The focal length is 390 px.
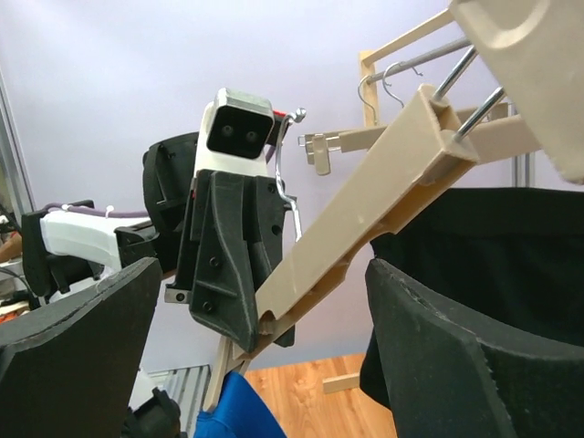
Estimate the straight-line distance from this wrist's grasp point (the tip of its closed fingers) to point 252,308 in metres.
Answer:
0.066

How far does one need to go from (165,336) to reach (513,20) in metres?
0.893

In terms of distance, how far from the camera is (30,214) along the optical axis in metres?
0.502

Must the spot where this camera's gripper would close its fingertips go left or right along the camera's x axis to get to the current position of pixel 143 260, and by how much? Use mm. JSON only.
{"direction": "left", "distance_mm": 42}

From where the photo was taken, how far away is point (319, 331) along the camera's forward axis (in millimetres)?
873

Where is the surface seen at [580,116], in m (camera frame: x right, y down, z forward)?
(0.049, -0.017, 0.068)

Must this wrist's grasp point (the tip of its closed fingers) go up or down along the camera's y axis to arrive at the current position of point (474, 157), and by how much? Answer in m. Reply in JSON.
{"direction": "up", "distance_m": 0.034}

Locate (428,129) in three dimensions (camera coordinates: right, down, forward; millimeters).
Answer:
(35, -23, 103)

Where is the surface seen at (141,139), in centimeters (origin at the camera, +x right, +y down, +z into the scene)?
(-29.5, -15.7, 75.7)

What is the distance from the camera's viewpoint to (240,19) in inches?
28.33

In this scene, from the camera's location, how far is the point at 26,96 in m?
0.728

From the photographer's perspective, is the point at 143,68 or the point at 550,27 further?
the point at 143,68

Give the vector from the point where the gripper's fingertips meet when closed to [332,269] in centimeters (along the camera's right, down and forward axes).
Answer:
(2.7, 0.1, 0.3)

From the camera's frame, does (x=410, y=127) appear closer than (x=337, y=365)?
Yes

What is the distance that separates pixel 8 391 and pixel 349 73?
30.58 inches

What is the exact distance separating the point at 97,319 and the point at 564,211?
32.1 centimetres

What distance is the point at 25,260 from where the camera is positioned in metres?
0.524

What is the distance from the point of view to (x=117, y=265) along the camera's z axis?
0.415 metres

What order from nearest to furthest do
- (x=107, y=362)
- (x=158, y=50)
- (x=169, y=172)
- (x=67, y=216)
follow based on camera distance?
(x=107, y=362)
(x=169, y=172)
(x=67, y=216)
(x=158, y=50)

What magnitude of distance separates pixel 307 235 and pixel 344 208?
0.028 m

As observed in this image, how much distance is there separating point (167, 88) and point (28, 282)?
418mm

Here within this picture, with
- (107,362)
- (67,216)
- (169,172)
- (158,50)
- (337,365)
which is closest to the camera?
(107,362)

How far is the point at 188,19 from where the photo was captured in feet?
2.343

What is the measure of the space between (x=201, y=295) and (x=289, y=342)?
7.7 cm

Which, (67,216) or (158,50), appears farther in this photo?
(158,50)

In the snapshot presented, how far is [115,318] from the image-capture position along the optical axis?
107mm

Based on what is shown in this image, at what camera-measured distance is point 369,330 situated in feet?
2.879
